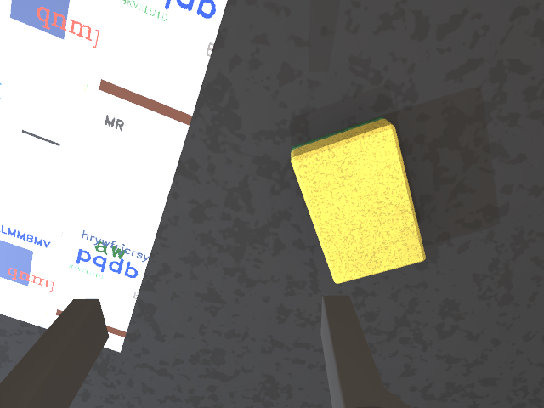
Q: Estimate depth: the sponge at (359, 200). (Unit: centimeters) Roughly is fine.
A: 21 centimeters
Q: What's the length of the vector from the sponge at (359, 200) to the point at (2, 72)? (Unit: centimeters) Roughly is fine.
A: 22 centimeters
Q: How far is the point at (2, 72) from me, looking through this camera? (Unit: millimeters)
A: 213 millimeters
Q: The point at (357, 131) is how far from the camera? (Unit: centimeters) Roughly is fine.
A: 20 centimeters
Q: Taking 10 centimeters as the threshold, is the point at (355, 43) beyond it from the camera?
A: yes
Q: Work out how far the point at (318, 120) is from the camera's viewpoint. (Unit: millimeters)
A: 216 millimeters
